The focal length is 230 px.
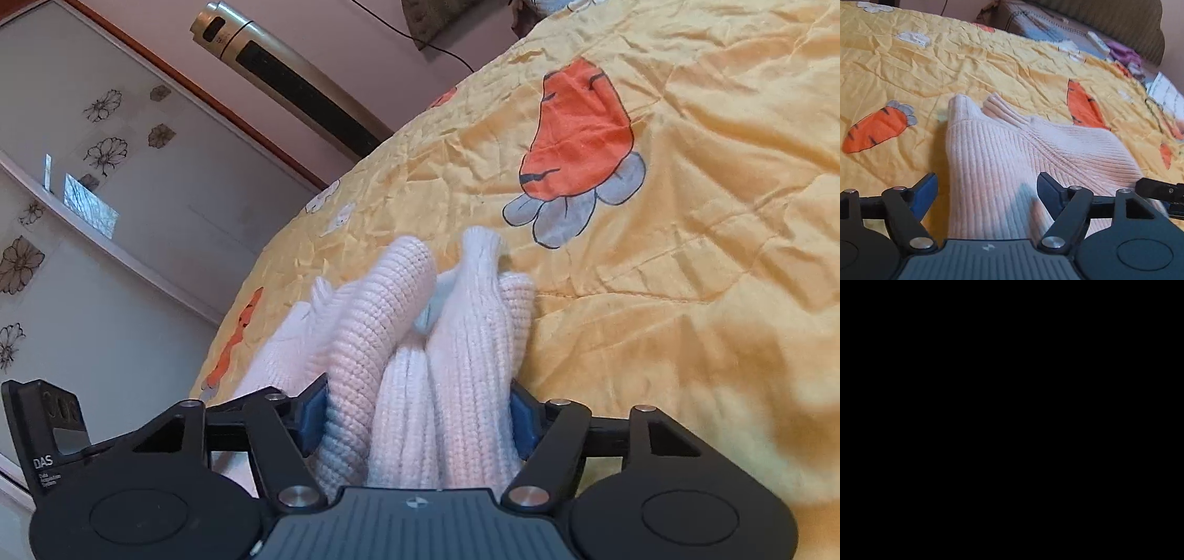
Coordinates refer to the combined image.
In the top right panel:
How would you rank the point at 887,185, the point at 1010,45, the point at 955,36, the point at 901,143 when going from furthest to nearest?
the point at 1010,45
the point at 955,36
the point at 901,143
the point at 887,185

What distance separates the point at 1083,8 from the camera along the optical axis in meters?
1.285

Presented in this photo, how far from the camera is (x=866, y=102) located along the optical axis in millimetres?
227

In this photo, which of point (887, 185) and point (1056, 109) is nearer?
point (887, 185)

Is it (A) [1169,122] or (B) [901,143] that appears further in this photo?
(A) [1169,122]

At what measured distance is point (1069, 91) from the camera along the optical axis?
0.450m

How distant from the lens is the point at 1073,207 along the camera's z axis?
8.6 cm

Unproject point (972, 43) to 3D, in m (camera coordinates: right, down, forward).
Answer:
(-0.078, -0.198, 0.431)

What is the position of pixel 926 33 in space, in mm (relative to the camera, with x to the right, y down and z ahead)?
(-168, -210, 390)

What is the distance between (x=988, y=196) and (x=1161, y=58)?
242.7 cm

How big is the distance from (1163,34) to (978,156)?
7.483 ft

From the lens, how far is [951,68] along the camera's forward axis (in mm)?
343

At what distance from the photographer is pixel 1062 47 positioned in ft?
2.183

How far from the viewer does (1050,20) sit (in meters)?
1.028

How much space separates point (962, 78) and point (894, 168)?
0.625ft

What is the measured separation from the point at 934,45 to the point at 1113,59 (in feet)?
3.238

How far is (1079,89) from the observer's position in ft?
1.536
